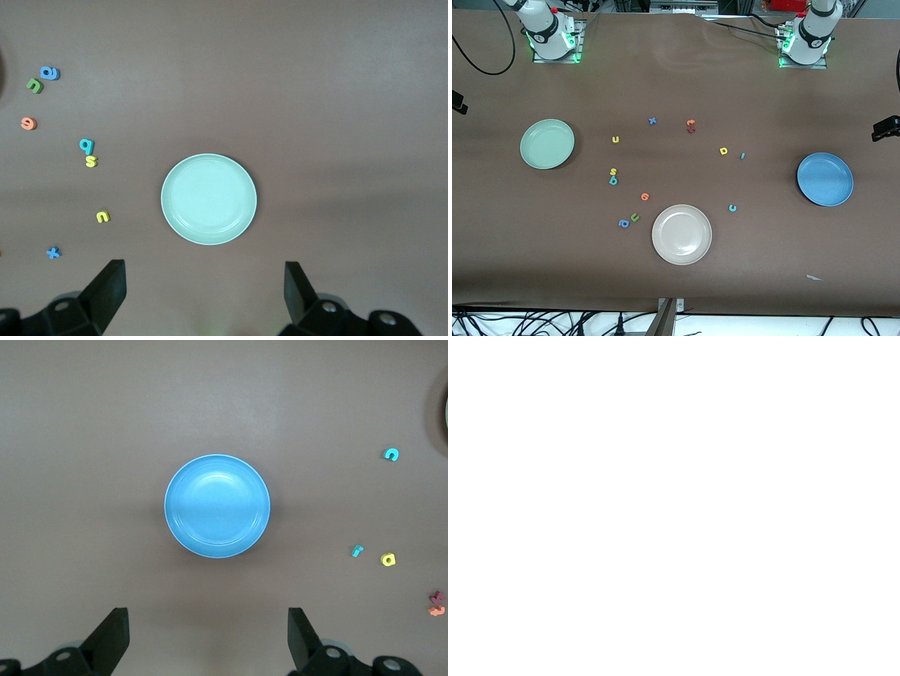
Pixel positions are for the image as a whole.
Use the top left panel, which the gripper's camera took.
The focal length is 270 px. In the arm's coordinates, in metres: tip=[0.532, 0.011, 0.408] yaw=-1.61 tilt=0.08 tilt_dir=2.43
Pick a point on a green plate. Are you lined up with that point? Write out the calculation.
Green plate: at (208, 198)
Going straight down, the gripper lands at: (228, 163)
Offset right in the picture ≈ -0.042 m
Offset up in the picture ≈ -0.077 m
Picture right, in the arm's axes = (cos(yaw), sin(yaw)) = (cos(-1.61), sin(-1.61)) = (-0.039, -0.999)
Picture up, in the arm's axes = (-sin(yaw), cos(yaw)) = (0.999, -0.039)
Move = offset right * picture right + offset up * picture up = -0.042 * (-0.039, -0.999) + (-0.077) * (0.999, -0.039) = (-0.075, 0.045) m
Target = tip + move = (0.532, 0.011) + (-0.075, 0.045) = (0.457, 0.056) m
Distance to move = sqrt((-0.075)^2 + 0.045^2) = 0.087 m
Lined up (within 0.02 m)? 0.087 >= 0.02, so no
